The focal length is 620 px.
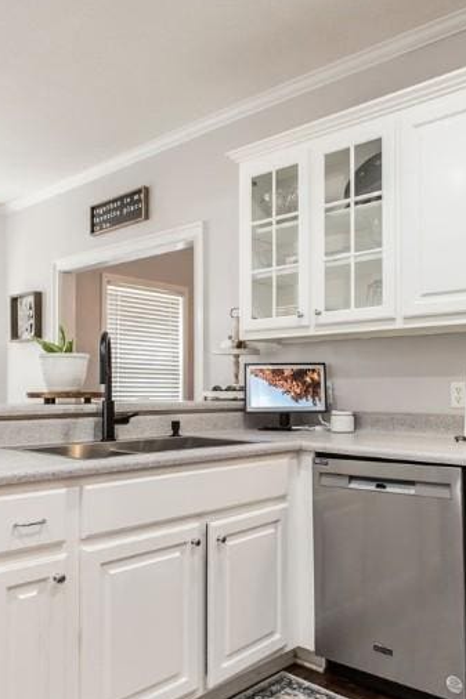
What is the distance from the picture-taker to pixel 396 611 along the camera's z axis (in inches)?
80.5

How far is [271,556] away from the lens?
2.27 metres

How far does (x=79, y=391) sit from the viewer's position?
252 centimetres

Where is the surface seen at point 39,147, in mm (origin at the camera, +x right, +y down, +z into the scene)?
(-1294, -1355, 4359)

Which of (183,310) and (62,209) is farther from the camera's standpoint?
(183,310)

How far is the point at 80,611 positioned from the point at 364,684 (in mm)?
1153

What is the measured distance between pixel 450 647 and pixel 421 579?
0.72 feet

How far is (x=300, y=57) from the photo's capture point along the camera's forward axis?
9.99ft

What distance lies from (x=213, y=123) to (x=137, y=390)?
256cm

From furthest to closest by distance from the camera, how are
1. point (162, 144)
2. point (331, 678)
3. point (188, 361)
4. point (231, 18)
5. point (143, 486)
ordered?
point (188, 361), point (162, 144), point (231, 18), point (331, 678), point (143, 486)

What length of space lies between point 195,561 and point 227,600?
213mm

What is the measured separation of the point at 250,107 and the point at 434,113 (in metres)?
1.41

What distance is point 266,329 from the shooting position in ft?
9.55

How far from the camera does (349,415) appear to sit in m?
2.81

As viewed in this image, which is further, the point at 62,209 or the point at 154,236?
the point at 62,209

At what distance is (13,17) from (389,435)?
243cm

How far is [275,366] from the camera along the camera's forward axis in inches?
119

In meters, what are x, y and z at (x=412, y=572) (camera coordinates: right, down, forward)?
(0.60, 0.75, 2.01)

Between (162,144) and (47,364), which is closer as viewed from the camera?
(47,364)

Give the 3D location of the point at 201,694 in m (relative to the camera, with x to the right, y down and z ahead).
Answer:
(-0.10, 1.13, 1.98)

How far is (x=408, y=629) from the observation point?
2.00 meters

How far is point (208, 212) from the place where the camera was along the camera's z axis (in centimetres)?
374

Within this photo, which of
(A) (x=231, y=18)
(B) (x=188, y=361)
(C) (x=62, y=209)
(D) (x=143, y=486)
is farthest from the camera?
(B) (x=188, y=361)
